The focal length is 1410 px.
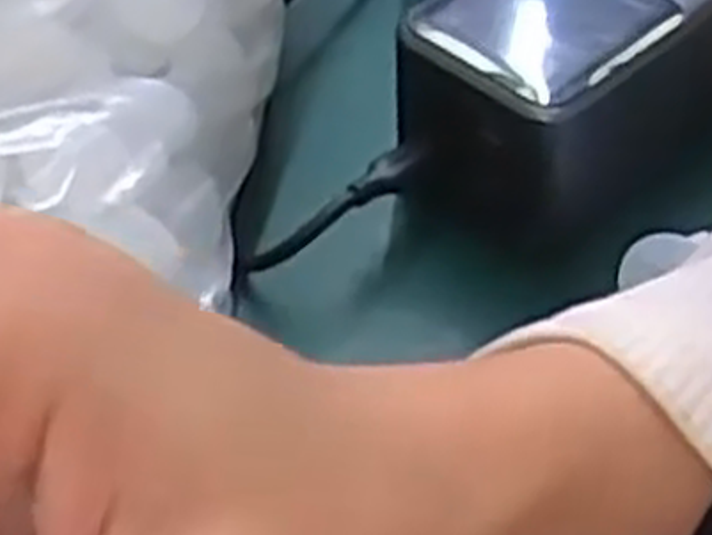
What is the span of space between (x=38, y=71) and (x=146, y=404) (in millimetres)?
166

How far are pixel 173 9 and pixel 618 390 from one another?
6.17 inches

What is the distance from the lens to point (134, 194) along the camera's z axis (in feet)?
0.963

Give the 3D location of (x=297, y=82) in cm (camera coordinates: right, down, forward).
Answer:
(-1.6, -5.2, 40.1)

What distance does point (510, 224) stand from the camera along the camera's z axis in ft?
1.137

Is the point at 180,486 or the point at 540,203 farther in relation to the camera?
the point at 540,203

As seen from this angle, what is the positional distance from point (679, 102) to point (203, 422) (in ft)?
0.750

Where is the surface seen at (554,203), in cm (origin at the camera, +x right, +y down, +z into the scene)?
(4.9, -1.6, 34.5)

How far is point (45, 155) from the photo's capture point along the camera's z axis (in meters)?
0.286

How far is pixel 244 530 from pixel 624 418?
0.074 meters

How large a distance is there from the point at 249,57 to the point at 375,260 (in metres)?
0.058

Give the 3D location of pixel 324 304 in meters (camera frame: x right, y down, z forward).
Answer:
(-0.008, 0.009, 0.353)

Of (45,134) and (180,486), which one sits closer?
(180,486)

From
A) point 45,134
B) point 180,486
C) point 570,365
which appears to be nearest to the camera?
point 180,486

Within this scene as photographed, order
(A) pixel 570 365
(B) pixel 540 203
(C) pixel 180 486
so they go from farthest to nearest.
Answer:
(B) pixel 540 203, (A) pixel 570 365, (C) pixel 180 486

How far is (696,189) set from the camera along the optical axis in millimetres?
391

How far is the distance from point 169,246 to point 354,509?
0.133 m

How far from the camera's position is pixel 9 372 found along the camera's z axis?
0.496ft

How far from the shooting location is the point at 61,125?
289 millimetres

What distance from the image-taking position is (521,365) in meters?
0.216

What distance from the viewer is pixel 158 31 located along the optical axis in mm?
322

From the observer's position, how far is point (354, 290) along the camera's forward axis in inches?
13.97

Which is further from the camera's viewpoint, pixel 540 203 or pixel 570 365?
pixel 540 203
